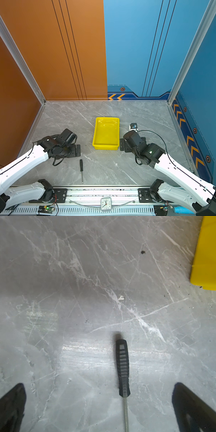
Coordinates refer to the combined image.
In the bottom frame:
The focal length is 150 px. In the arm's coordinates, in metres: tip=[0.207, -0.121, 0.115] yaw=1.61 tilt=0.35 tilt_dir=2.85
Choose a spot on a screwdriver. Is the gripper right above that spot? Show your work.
Screwdriver: at (123, 367)
Going straight down, the gripper lands at: (93, 336)
Gap right in the image ≈ 0.037 m
Gap up in the image ≈ -0.034 m
Image right, in the arm's axes = (cos(yaw), sin(yaw)) = (cos(1.61), sin(1.61)) = (-0.039, 0.999)
Image up, in the arm's axes = (-sin(yaw), cos(yaw)) = (-0.999, -0.039)
Move = gap right * image right + gap up * image up = 0.037 * (-0.039, 0.999) + (-0.034) * (-0.999, -0.039) = (0.033, 0.038) m
Goal = tip + move = (0.207, -0.121) + (0.033, 0.038) = (0.240, -0.083) m
Distance to move = sqrt(0.033^2 + 0.038^2) = 0.050 m
Lined up (within 0.02 m)? 0.050 >= 0.02, so no
